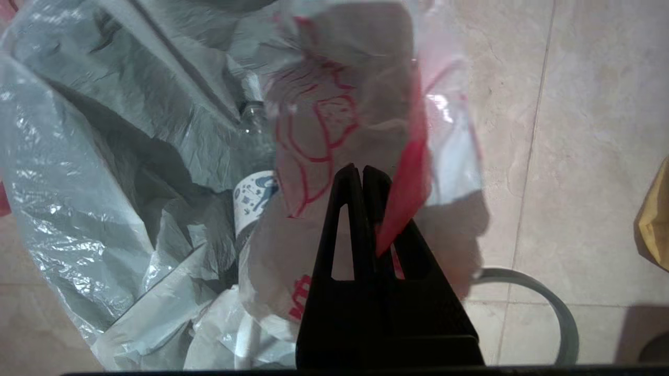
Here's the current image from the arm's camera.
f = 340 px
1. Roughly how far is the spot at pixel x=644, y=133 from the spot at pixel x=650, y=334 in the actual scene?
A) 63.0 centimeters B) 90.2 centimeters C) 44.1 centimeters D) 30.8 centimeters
D)
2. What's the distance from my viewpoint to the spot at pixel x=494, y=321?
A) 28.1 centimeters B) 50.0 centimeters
B)
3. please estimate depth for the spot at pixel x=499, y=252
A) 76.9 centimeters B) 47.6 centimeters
B)
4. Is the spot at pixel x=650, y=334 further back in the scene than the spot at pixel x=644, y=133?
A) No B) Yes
B)
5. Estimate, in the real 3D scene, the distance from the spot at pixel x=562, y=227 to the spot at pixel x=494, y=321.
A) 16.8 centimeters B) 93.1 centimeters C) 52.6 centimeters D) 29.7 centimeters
A)
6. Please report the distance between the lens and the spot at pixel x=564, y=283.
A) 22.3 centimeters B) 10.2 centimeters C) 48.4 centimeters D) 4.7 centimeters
C)
